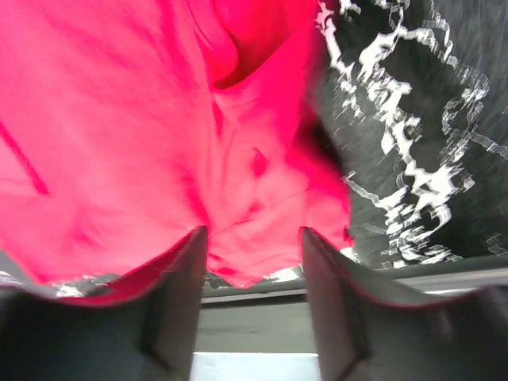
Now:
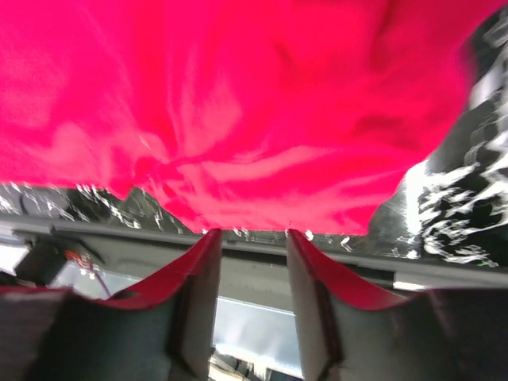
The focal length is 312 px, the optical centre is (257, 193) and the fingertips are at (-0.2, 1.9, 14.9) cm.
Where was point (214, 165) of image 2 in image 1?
[239, 228]
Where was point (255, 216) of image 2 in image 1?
[277, 259]
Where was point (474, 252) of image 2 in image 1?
[437, 250]
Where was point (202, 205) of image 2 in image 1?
[237, 262]
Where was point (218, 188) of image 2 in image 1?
[247, 245]
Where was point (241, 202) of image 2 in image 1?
[264, 250]
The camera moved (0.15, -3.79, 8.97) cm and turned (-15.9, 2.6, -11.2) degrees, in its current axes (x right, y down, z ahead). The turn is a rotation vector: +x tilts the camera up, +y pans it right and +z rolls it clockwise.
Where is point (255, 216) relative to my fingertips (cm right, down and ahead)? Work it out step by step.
In image 1: (277, 259)
Lens distortion: small
With the camera's turn undone = (277, 259) rotated by (15.9, -2.6, 11.2) degrees = (258, 173)
Shift in y = 173 − 216 = -43 px
Pixels from centre = 173 − 193 = -20 px
Depth = (focal length × move down − pixels from centre × move ahead) ÷ shift = (312 × (-3.79) − (-20) × 8.97) ÷ (-43) = (-1182.48 − (-179.4)) ÷ (-43) = -1003.08 ÷ (-43) = 23.3 cm
Right of the camera = (x − centre x) × depth ÷ focal length = (255 − 257) × 23.3 ÷ 312 = -0.1 cm
Down from the camera = (y − centre y) × depth ÷ focal length = (216 − 193) × 23.3 ÷ 312 = 1.7 cm
Offset = (right, down, depth) − fingertips = (-0.1, 1.7, 23.3) − (-0.2, 1.9, 14.9) = (0.1, -0.2, 8.4) cm
Is that point where the fingertips would close? no
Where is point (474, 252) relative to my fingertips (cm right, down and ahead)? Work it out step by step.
In image 1: (437, 250)
Lens distortion: small
With the camera's turn undone = (437, 250) rotated by (15.9, -2.6, 11.2) degrees = (409, 194)
Shift in x = 409 − 474 = -65 px
Pixels from centre = 409 − 257 = 152 px
Depth = (focal length × move right − pixels from centre × move ahead) ÷ shift = (312 × 0.15 − 152 × 8.97) ÷ (-65) = (46.8 − 1363.44) ÷ (-65) = -1316.64 ÷ (-65) = 20.3 cm
Right of the camera ≈ 14.4 cm
Down from the camera ≈ 3.8 cm
Offset = (right, down, depth) − fingertips = (14.4, 3.8, 20.3) − (-0.2, 1.9, 14.9) = (14.6, 1.9, 5.4) cm
Is that point where the fingertips would close? no
